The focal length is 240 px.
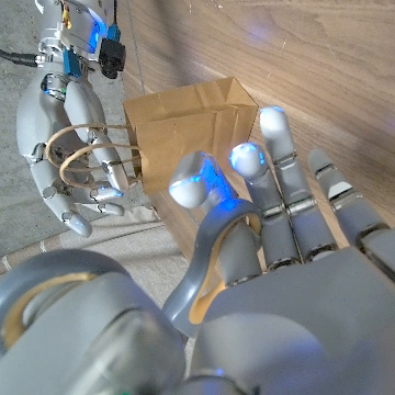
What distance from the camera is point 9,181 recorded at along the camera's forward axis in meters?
0.910

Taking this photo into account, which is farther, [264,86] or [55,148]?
[55,148]

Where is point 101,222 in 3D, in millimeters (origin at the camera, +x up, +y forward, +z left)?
(-92, 1073, 363)

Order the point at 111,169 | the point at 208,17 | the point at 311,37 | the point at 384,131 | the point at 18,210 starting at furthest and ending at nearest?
the point at 18,210, the point at 208,17, the point at 111,169, the point at 311,37, the point at 384,131

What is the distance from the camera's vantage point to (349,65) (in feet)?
0.599

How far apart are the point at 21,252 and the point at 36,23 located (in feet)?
2.218

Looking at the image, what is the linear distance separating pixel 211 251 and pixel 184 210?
2.105 ft

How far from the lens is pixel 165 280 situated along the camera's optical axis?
2.777ft

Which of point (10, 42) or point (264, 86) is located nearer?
point (264, 86)

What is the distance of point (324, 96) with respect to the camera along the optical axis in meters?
0.213

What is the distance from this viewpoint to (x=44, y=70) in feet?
1.049

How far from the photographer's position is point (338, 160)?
8.54 inches

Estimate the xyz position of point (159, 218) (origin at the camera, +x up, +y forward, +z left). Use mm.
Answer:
(-84, 1085, 146)

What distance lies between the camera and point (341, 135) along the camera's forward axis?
0.678 ft

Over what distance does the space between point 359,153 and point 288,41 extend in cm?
12.5

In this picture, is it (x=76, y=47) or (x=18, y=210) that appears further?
(x=18, y=210)

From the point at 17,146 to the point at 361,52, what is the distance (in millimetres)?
954

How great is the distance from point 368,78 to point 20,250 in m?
1.154

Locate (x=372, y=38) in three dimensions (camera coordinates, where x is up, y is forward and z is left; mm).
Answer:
(110, 162, -130)

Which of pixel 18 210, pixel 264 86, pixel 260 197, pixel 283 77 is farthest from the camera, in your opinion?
pixel 18 210

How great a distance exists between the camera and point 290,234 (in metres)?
0.102

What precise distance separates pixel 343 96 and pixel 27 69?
861mm

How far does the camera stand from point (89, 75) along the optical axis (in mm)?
855
